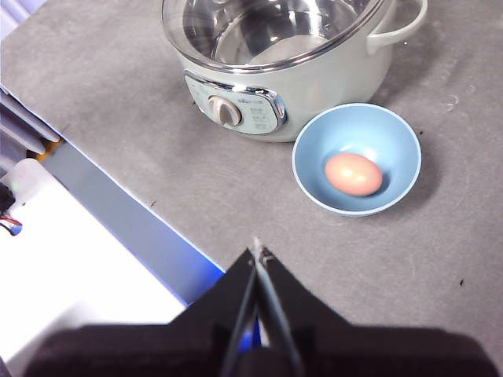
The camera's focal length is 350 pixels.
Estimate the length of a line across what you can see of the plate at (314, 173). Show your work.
Physical span ~ 12.1 cm
Opposite edges: (291, 159), (421, 159)
Span in pixels = 421 - 291 = 130 px
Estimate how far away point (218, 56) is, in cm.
44.3
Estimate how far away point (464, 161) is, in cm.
37.6
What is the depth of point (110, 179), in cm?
48.7
